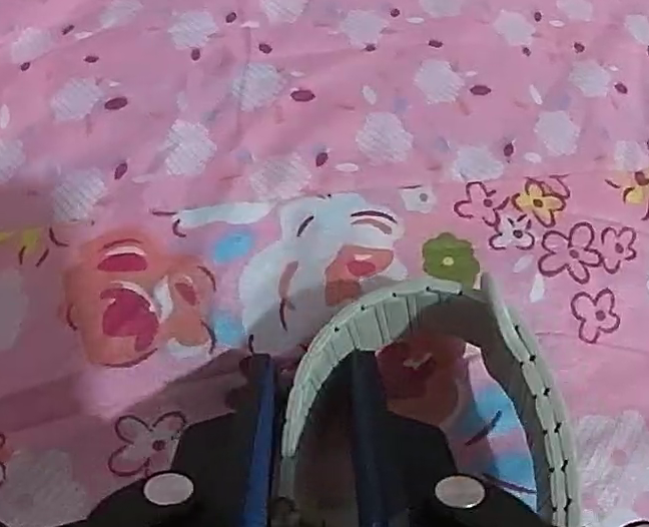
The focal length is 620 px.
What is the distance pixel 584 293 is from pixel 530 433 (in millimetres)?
47

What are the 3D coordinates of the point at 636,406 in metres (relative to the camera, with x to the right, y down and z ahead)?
(0.074, 0.035, 0.132)

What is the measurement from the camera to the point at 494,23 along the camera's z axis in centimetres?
19.1

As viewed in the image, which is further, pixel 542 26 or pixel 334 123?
pixel 542 26

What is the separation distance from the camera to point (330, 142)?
0.16 metres

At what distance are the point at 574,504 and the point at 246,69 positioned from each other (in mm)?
140

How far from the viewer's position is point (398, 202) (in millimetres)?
154

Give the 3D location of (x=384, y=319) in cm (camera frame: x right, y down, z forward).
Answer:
(1.2, 1.1, 12.5)

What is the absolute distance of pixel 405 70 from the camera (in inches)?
6.95

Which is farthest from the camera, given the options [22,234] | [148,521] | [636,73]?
[636,73]

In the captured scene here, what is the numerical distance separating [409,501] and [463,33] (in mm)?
155

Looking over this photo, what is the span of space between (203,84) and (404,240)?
2.84 inches

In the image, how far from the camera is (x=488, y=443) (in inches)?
5.01

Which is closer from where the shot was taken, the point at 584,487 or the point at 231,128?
the point at 584,487

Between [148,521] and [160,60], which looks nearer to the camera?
[148,521]

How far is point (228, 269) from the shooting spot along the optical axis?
0.14 meters

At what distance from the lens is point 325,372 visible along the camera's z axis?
0.12m

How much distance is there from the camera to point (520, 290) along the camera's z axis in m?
0.14

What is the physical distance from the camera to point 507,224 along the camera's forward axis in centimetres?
15.3

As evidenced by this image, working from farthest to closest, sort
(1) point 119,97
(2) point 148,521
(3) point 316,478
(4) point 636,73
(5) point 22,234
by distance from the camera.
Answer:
(4) point 636,73
(1) point 119,97
(5) point 22,234
(3) point 316,478
(2) point 148,521

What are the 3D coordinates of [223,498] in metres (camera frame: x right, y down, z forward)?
(-0.013, 0.032, 0.079)
